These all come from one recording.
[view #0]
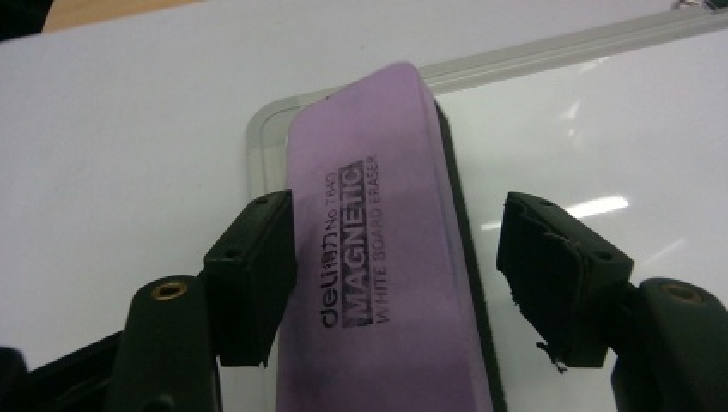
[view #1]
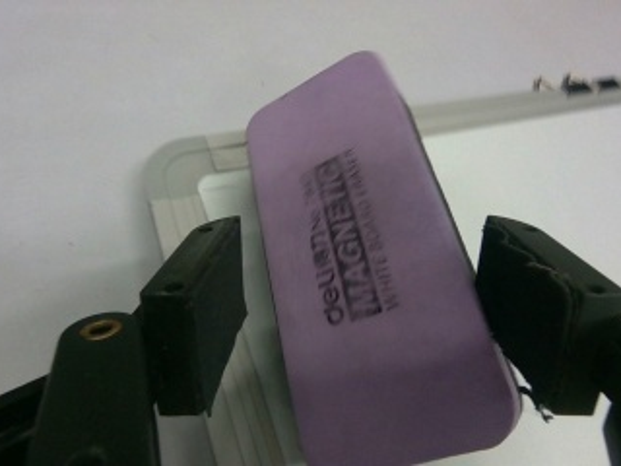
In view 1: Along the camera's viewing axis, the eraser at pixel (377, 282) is 9 cm out.
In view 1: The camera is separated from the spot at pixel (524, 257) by 8 cm.
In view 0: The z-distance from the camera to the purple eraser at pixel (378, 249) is 8 cm.
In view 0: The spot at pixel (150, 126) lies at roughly 19 cm from the camera.
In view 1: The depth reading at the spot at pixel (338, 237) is 10 cm.
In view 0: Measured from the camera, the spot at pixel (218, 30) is 22 cm away.
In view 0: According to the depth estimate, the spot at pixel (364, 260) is 8 cm from the camera.
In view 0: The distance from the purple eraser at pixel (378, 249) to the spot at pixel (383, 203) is 1 cm.
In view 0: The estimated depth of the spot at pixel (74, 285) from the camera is 15 cm.
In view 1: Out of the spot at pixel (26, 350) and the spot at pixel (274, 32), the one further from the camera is the spot at pixel (274, 32).
